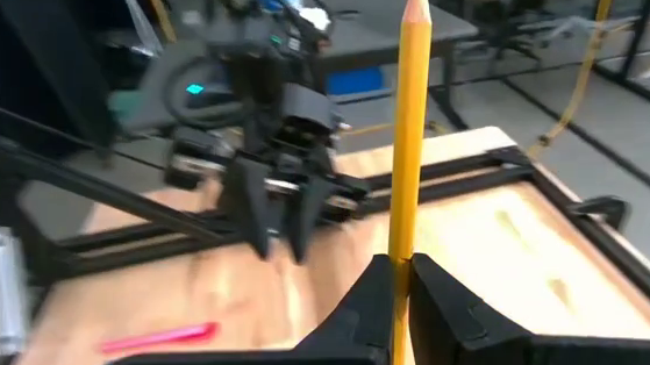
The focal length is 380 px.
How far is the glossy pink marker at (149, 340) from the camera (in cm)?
42.8
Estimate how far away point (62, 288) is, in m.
0.513
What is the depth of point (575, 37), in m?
3.452
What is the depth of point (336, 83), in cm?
294.9
